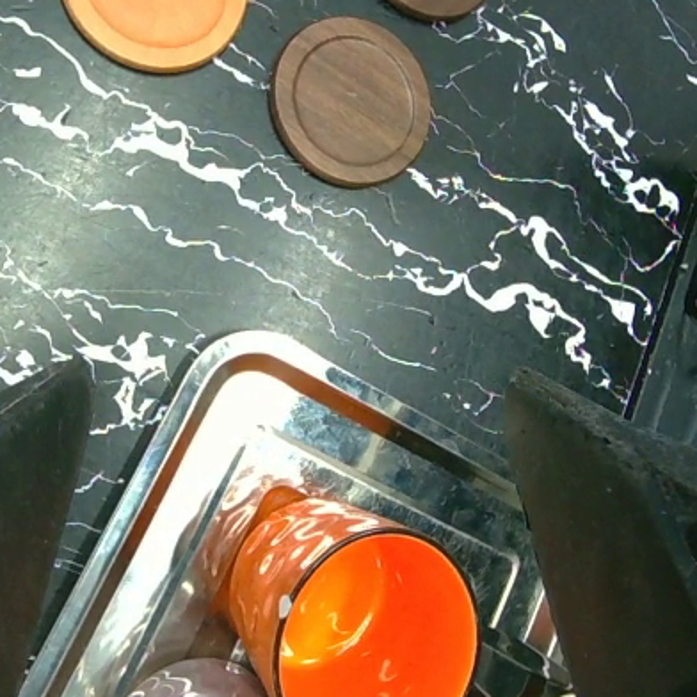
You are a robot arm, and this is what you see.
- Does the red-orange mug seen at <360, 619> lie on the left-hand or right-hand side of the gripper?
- right
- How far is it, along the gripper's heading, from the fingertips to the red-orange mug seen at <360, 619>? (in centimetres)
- approximately 1.4 centimeters
